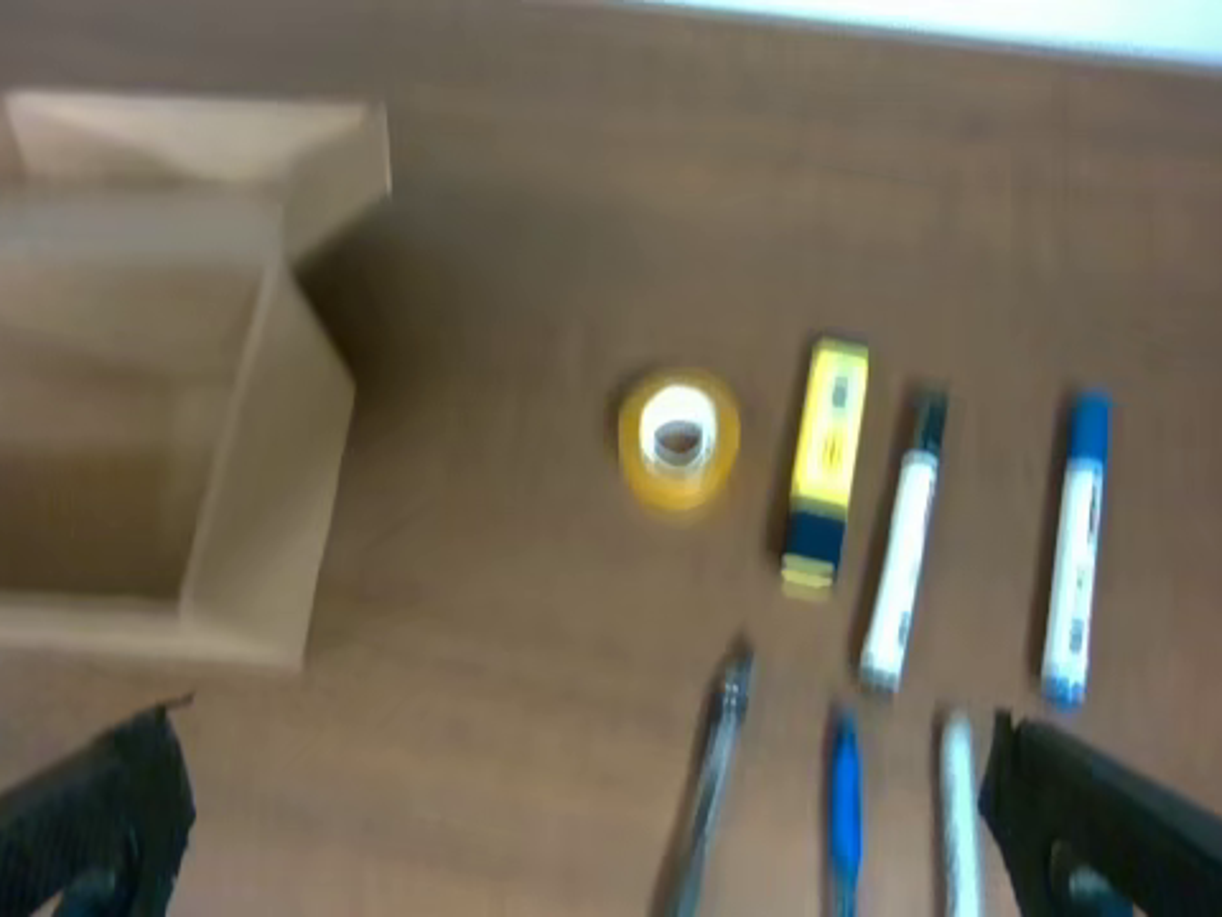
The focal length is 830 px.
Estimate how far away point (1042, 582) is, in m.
0.35
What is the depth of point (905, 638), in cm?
33.3
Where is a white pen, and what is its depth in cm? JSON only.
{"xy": [917, 475], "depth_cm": 35.7}
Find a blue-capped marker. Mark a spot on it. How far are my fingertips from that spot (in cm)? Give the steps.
Where the fingertips would meet: pixel (594, 758), depth ≈ 9.5 cm
Blue-capped marker: pixel (1065, 673), depth ≈ 32.4 cm
Ahead = object depth - fingertip depth = 32.4 - 9.5 = 22.9 cm
Right of the fingertips ≈ 18.5 cm
Down from the fingertips ≈ 5.1 cm
Straight-line distance = √(ahead² + right² + down²) = √(22.9² + 18.5² + 5.1²) = 29.9 cm
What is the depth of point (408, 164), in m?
0.45
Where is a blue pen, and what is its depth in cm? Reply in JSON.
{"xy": [843, 752], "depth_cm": 32.0}
